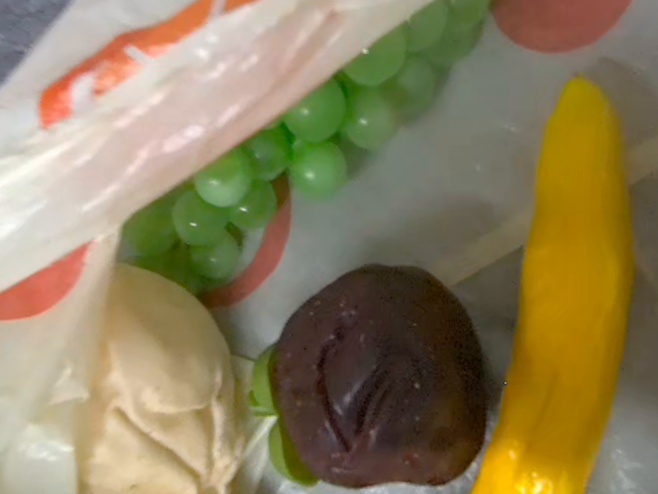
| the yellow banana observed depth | 166 millimeters |
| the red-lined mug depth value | not visible |
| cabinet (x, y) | not in the image |
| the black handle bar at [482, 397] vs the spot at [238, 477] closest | no black handle bar in view |
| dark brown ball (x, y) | [380, 372] |
